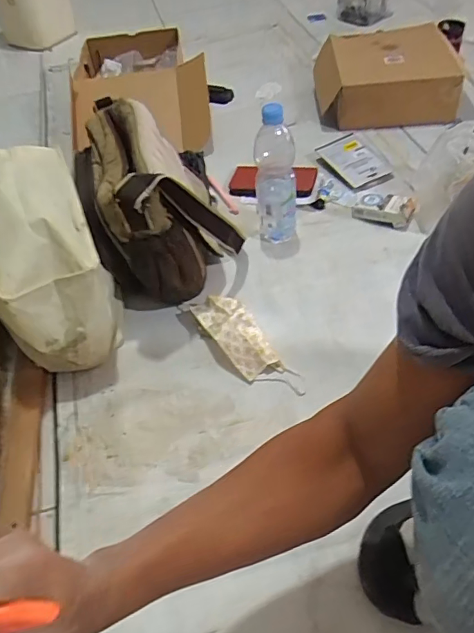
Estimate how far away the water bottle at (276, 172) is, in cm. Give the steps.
Opposite edges: (273, 102), (276, 243)
Actual span ≈ 23.4 cm
Apparent span = √((276 − 273)² + (243 − 102)²) = 141 px
Focal length ≈ 500 px
Distance = focal length × actual span / apparent span = 500 × 23.4 / 141 = 83.0 cm
